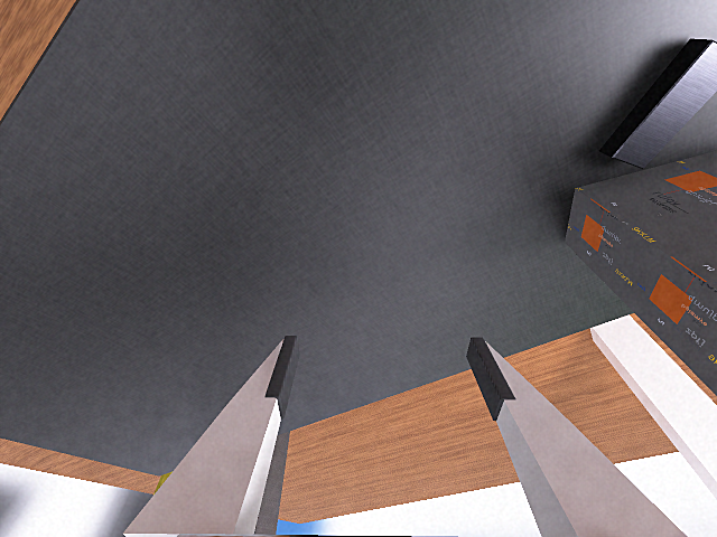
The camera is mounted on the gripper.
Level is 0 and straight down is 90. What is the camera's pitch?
50°
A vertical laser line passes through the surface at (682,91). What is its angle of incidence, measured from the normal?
0°
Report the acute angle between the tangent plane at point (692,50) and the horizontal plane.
90°
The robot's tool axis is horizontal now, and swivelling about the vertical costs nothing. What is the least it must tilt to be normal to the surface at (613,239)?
0°
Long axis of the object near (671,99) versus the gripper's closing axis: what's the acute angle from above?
73°
